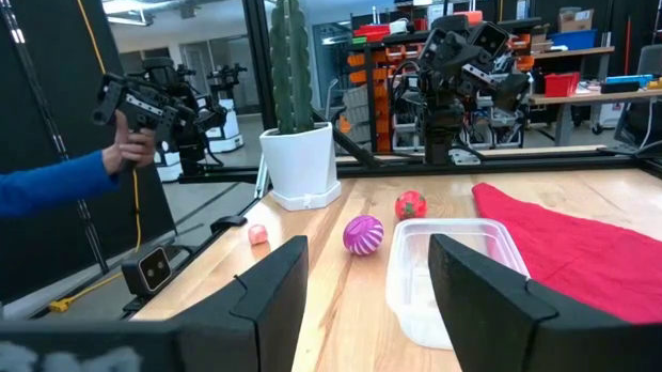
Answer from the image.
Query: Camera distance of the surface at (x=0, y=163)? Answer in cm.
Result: 175.9 cm
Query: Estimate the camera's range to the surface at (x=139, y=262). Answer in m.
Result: 0.406 m
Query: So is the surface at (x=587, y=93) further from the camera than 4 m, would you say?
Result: no
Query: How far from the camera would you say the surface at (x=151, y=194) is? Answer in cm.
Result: 257.2 cm
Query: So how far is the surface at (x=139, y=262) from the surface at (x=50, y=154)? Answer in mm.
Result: 2053 mm
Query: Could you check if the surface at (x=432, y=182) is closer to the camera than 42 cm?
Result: no
